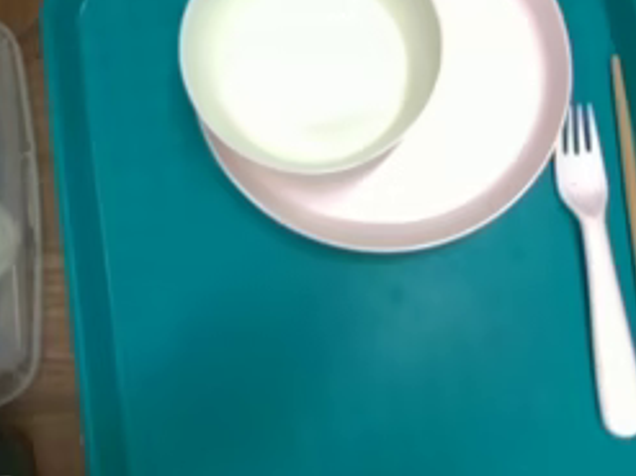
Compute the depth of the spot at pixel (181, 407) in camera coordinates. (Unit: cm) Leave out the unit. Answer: 40
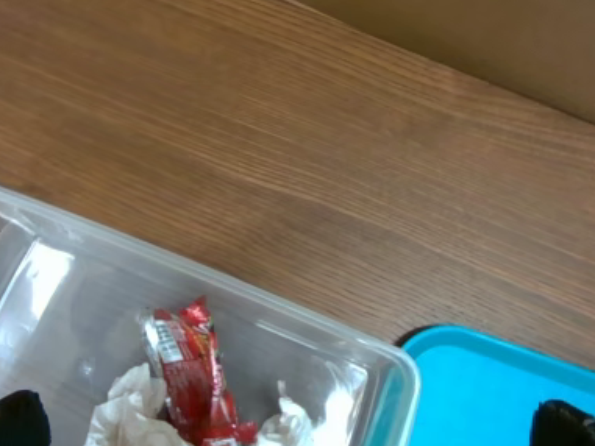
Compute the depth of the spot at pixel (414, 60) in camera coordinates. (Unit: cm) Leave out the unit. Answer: 47
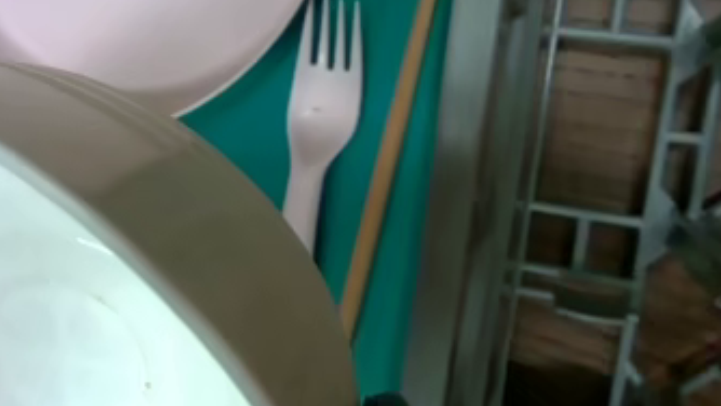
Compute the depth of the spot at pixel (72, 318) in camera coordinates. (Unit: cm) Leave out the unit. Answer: 11
